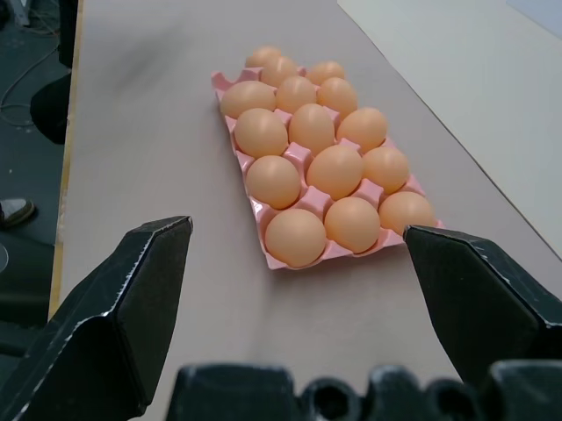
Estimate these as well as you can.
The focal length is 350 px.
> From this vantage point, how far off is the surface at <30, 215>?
114.3 centimetres
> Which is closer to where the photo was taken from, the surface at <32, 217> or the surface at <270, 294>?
the surface at <270, 294>
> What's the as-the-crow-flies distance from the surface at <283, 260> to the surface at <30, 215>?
123.8 centimetres
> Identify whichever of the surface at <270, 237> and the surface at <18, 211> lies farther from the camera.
the surface at <18, 211>
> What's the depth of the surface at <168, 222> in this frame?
9.1 centimetres
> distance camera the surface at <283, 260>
22.1 centimetres
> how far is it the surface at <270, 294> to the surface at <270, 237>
3.9 centimetres
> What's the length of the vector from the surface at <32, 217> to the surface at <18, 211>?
5.7 centimetres
